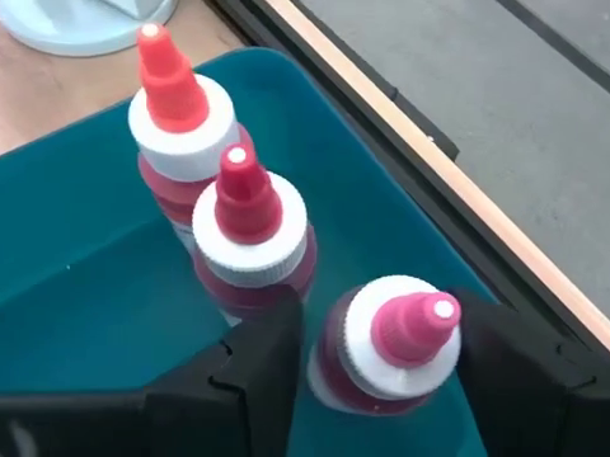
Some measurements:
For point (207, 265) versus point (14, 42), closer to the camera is point (207, 265).
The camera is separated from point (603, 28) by 146.4 cm.
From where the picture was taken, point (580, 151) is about 123.2 cm away.
